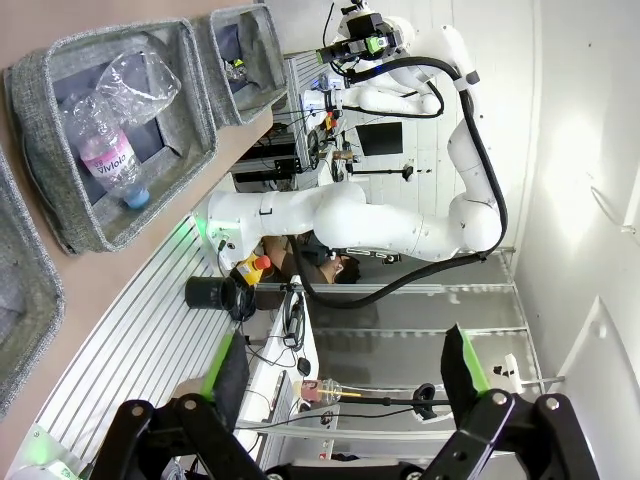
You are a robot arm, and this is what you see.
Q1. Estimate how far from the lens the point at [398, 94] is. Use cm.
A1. About 189.6 centimeters from the camera.

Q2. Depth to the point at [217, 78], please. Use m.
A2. Approximately 0.548 meters.

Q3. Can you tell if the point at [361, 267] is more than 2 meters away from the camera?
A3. Yes.

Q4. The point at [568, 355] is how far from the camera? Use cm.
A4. Maybe 224.8 centimeters.

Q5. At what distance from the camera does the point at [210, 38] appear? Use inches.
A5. I'd say 19.8 inches.

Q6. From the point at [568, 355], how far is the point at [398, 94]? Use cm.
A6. Roughly 226.1 centimeters.

